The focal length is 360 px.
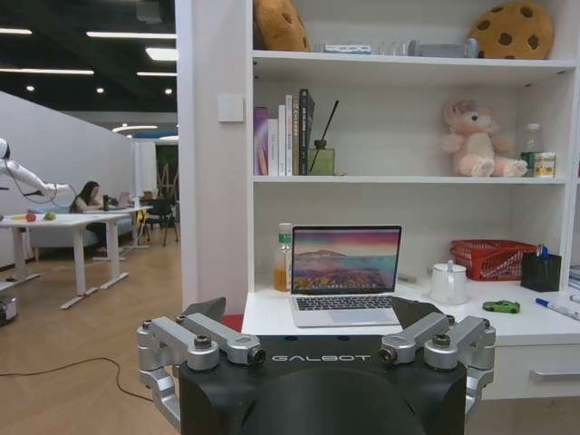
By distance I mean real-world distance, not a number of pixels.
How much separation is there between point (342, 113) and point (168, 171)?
517.0cm

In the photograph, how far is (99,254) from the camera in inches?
205.52

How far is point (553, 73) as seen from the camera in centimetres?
111.2

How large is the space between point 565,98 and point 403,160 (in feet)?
1.668

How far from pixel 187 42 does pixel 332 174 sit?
2.186ft

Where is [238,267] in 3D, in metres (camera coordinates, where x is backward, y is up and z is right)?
(-1.304, -0.165, -0.189)

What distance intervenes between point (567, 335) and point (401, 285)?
1.479ft

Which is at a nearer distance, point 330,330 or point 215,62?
point 330,330

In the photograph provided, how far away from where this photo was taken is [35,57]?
532.7cm

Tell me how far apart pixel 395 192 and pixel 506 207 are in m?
0.435

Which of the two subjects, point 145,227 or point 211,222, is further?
point 145,227

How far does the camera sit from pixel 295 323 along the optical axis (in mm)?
811

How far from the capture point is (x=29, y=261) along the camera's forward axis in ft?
15.740

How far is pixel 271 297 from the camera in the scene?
3.334ft

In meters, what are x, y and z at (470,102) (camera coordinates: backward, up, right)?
(-1.219, 0.412, 0.619)

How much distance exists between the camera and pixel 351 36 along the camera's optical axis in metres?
1.226

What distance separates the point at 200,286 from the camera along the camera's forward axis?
1.304 metres

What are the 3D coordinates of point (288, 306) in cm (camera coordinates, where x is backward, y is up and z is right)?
(-93.5, -22.0, -0.5)

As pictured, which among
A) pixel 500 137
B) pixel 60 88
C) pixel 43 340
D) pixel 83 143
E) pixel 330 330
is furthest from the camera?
pixel 60 88

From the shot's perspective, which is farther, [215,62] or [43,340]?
[43,340]

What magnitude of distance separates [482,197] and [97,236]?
204.66 inches

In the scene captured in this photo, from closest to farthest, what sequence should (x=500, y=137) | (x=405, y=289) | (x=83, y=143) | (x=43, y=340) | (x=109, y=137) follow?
1. (x=405, y=289)
2. (x=500, y=137)
3. (x=43, y=340)
4. (x=83, y=143)
5. (x=109, y=137)

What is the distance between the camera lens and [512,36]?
1.142 m
